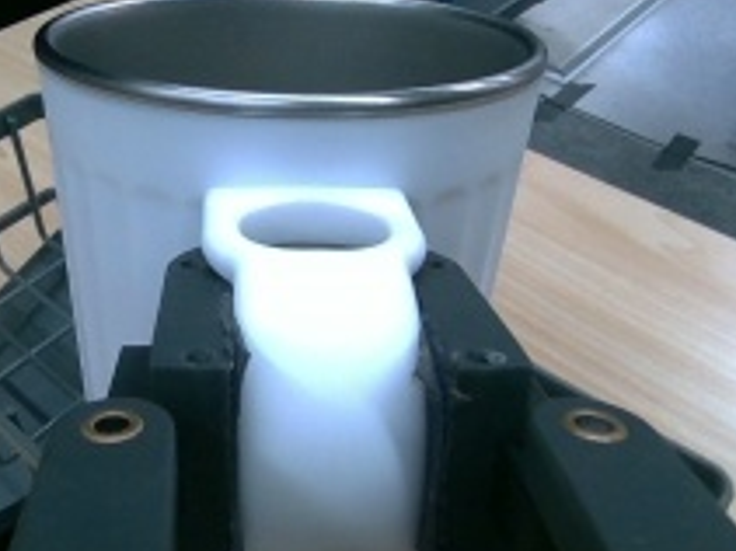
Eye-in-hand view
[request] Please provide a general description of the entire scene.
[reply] A dark gripper is in the foreground with a brightly lit white item between its jaws, and a white container with a shiny metallic rim stands just beyond it. Dark wire mesh is visible at the left, and a light wood-grain surface extends to the right. A grey area with dark patches lies in the background.
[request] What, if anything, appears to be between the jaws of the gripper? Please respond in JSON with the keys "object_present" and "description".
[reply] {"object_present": true, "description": "a smooth white object with an oval opening at its far end"}
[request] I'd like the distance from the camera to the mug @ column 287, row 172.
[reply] 10.3cm
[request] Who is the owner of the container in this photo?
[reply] The photo cannot tell.
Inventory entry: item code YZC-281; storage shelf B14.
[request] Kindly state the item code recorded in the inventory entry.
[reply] The recorded item code is YZC-281.
